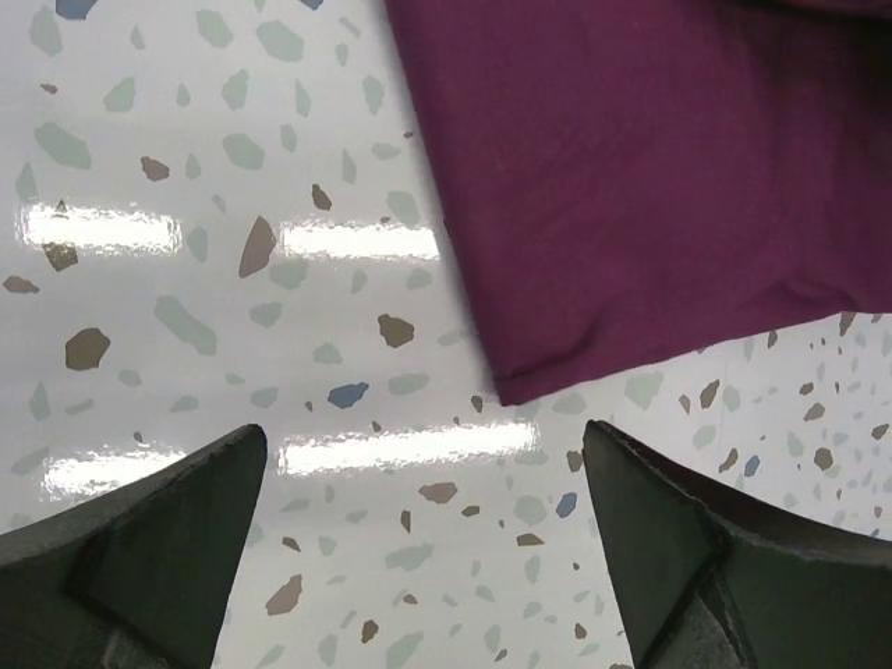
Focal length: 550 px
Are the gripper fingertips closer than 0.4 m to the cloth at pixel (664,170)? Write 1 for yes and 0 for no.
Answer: 1
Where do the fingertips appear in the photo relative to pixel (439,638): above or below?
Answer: above
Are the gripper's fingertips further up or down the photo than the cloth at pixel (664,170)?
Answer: down
